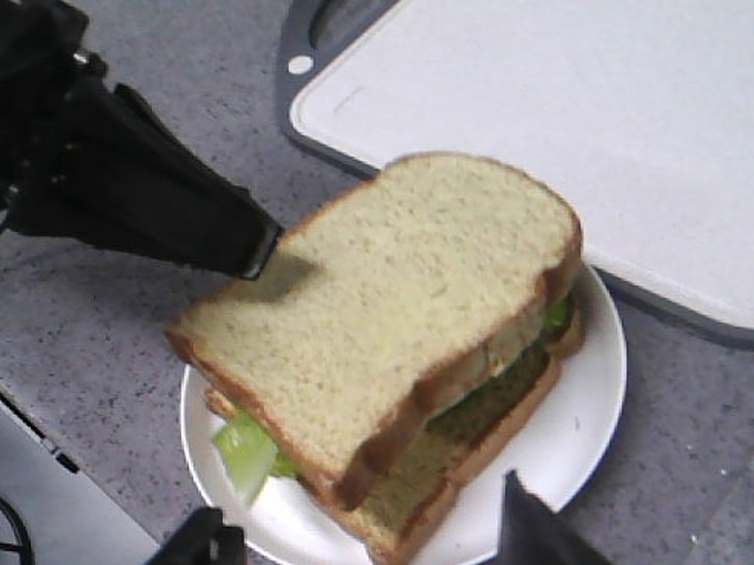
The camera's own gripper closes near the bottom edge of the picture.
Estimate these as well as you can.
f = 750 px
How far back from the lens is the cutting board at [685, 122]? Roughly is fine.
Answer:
36 centimeters
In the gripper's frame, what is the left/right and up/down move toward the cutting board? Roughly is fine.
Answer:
right: 15 centimeters and up: 4 centimeters
